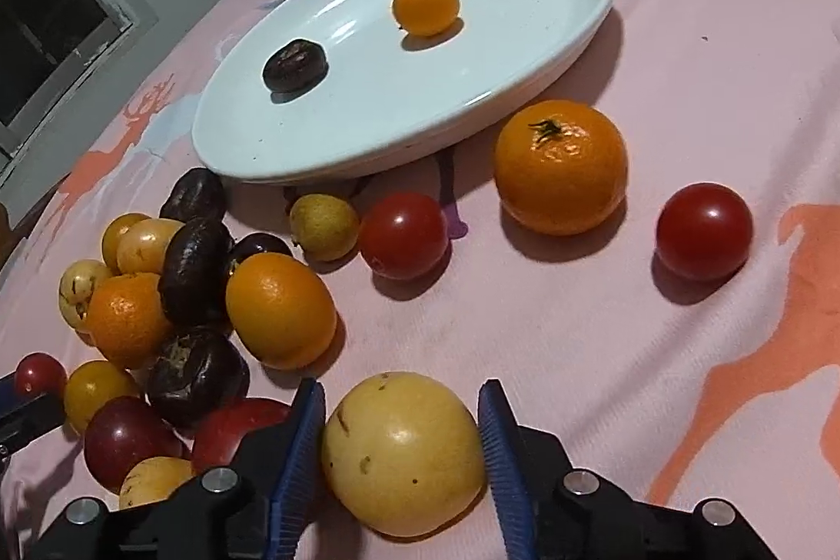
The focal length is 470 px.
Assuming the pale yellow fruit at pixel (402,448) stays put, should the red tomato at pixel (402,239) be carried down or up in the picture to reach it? Down.
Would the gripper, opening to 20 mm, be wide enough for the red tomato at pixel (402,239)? No.
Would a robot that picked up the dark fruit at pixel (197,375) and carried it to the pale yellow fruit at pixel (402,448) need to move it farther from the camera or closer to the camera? Closer.
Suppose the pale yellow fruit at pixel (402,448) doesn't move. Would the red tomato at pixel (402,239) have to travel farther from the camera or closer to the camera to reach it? Closer.
